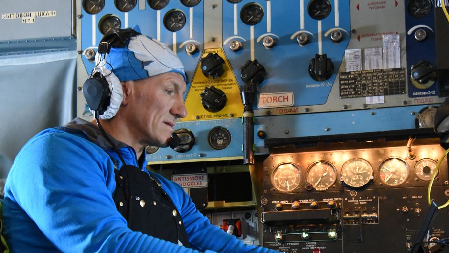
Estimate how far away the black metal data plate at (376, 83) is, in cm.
268.2
